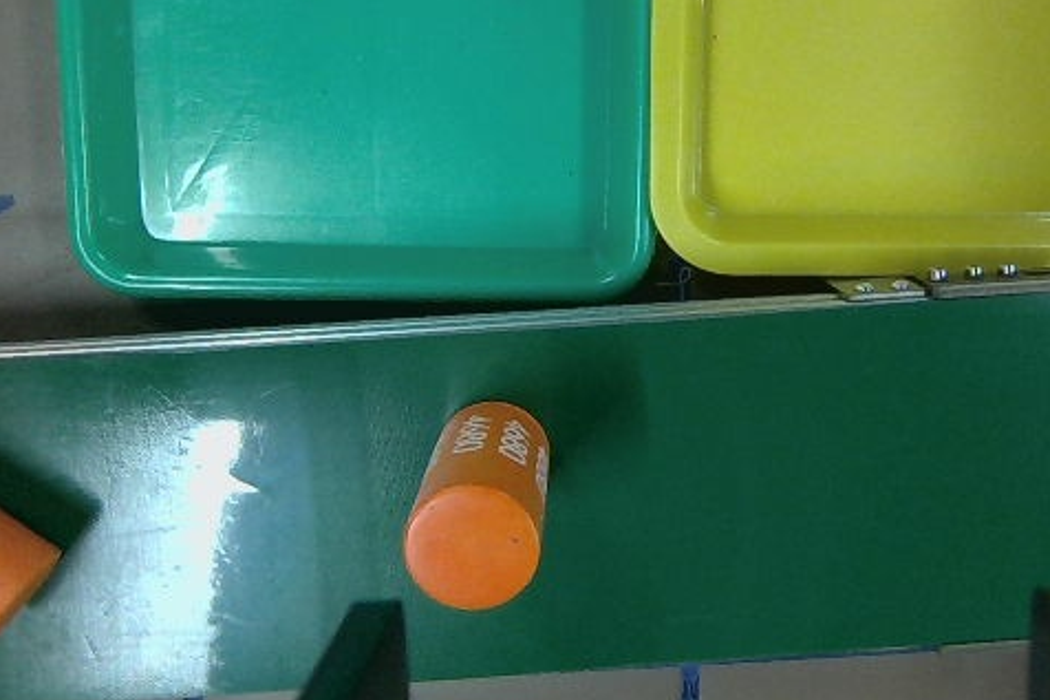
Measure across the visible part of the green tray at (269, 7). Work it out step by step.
Actual size ≈ 24.8 cm
Edge pixels: (60, 7), (647, 7)
Size in the image = 647 - 60 = 587 px
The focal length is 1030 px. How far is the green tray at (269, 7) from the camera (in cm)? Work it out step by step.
Depth = focal length * actual size / size in the image = 1030 * 24.8 / 587 = 43.5 cm
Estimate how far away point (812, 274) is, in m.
0.451
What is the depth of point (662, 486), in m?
0.423
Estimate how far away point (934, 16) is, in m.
0.465
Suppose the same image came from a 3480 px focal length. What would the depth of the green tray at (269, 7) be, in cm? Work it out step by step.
Depth = focal length * actual size / size in the image = 3480 * 24.8 / 587 = 147.0 cm
